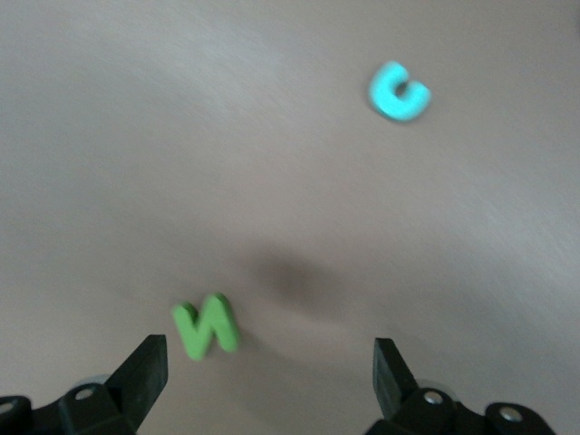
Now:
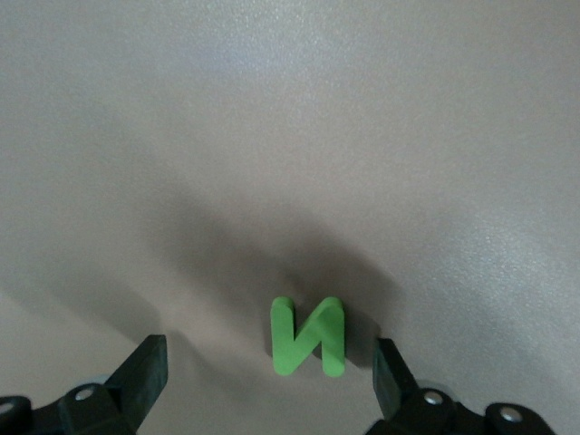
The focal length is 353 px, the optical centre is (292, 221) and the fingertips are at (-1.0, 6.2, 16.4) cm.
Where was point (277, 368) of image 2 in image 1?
[191, 355]
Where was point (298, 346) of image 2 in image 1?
[201, 335]
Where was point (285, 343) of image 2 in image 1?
[191, 334]
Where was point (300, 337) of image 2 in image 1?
[201, 328]
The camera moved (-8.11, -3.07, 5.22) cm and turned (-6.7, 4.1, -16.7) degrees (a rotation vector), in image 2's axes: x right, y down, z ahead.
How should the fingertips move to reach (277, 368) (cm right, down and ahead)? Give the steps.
Same point in image 1: (191, 355)
Lens distortion: small
With the camera's turn undone = (191, 355) rotated by (6.7, -4.1, 16.7) degrees = (139, 275)
Shift in x = 139 - 277 = -138 px
Pixels from centre = 139 - 292 = -153 px
Depth = (focal length × move right - pixels from centre × move ahead) / shift = (353 × (-8.11) - (-153) × 5.22) / (-138) = (-2862.83 - (-798.66)) / (-138) = -2064.17 / (-138) = 15.0 cm
Right of the camera = (x - centre x) × depth / focal length = (277 - 292) × 15.0 / 353 = -0.6 cm
Down from the camera = (y - centre y) × depth / focal length = (368 - 221) × 15.0 / 353 = 6.2 cm
Offset = (right, down, depth) - fingertips = (-0.6, 6.2, 15.0) - (-1.0, 6.2, 16.4) = (0.4, 0.0, -1.4) cm
Between the fingers? yes
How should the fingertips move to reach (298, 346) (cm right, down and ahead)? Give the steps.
Same point in image 1: (201, 335)
Lens distortion: small
With the camera's turn undone = (201, 335) rotated by (6.7, -4.1, 16.7) degrees = (153, 259)
Shift in x = 153 - 298 = -145 px
Pixels from centre = 153 - 292 = -139 px
Depth = (focal length × move right - pixels from centre × move ahead) / shift = (353 × (-8.11) - (-139) × 5.22) / (-145) = (-2862.83 - (-725.58)) / (-145) = -2137.25 / (-145) = 14.7 cm
Right of the camera = (x - centre x) × depth / focal length = (298 - 292) × 14.7 / 353 = 0.2 cm
Down from the camera = (y - centre y) × depth / focal length = (346 - 221) × 14.7 / 353 = 5.2 cm
Offset = (right, down, depth) - fingertips = (0.2, 5.2, 14.7) - (-1.0, 6.2, 16.4) = (1.2, -1.0, -1.7) cm
Between the fingers? maybe
